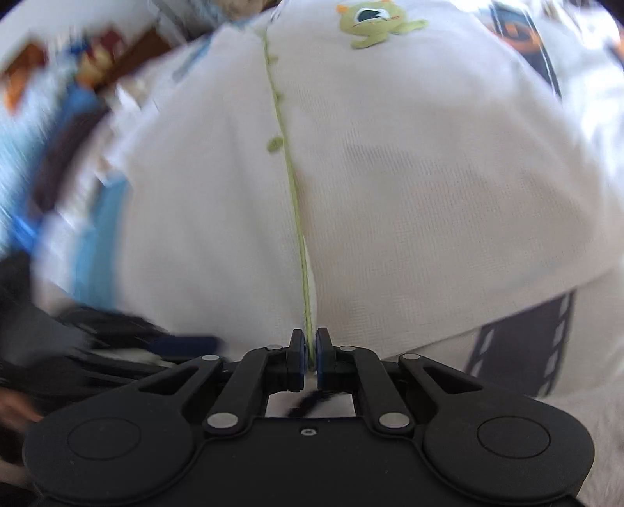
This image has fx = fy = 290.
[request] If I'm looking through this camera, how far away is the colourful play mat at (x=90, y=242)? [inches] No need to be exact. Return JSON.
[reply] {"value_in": 15}
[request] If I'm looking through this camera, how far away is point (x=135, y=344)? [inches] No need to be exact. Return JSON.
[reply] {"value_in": 7}
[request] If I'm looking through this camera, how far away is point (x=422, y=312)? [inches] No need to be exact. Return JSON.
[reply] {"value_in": 6}
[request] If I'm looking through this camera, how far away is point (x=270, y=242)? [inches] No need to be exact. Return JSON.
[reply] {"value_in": 8}
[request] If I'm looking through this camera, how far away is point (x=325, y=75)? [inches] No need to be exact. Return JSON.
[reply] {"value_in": 10}
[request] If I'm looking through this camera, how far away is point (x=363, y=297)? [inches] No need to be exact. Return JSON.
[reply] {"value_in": 6}
